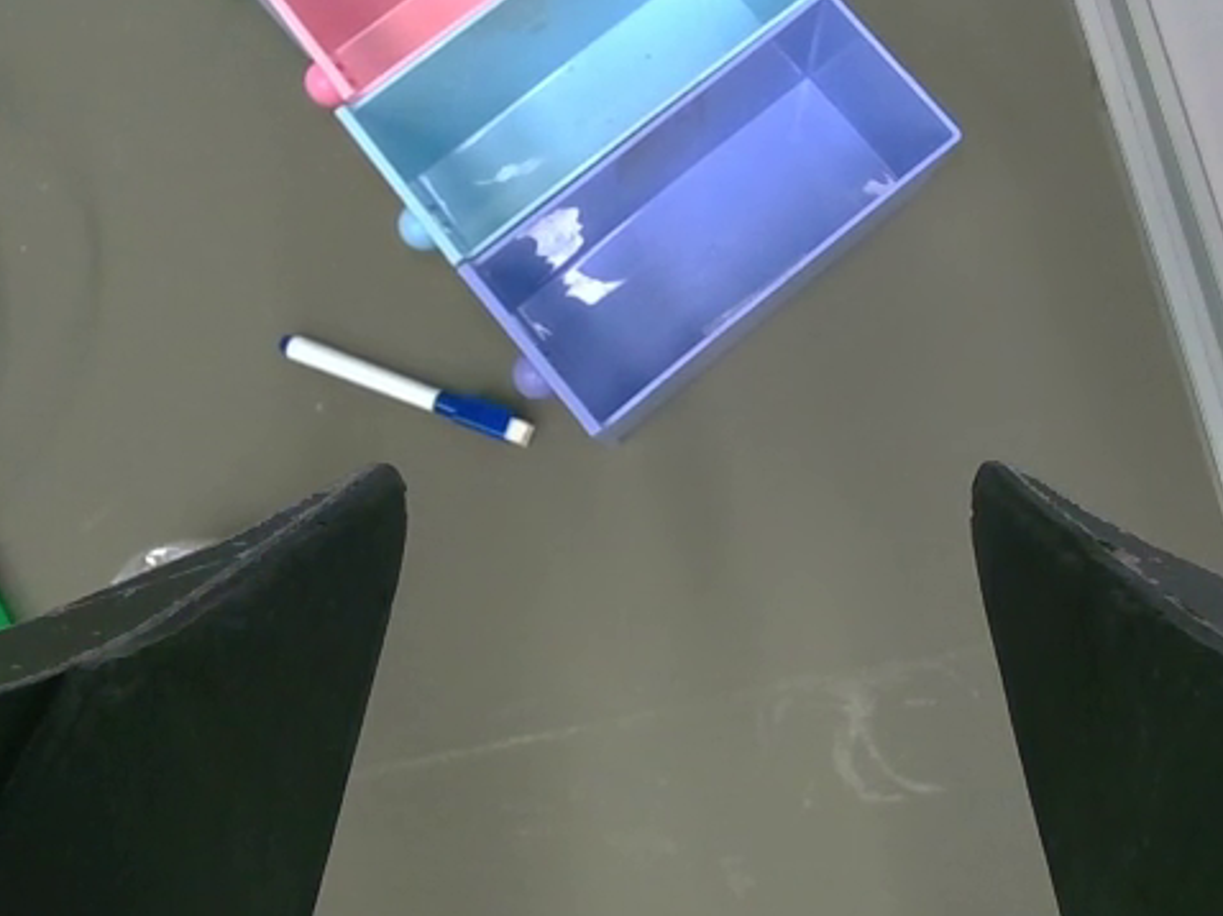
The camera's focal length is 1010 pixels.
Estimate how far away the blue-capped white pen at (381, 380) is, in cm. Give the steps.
Physical size ≈ 11.3 cm
Edges: (279, 344), (533, 434)
Size in the image = √((533 − 279)² + (434 − 344)²) = 269 px
Depth = focal length × physical size / size in the image = 1010 × 11.3 / 269 = 42.4 cm
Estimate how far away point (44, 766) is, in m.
0.067
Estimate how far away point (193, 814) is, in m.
0.087
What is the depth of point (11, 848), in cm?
6.4
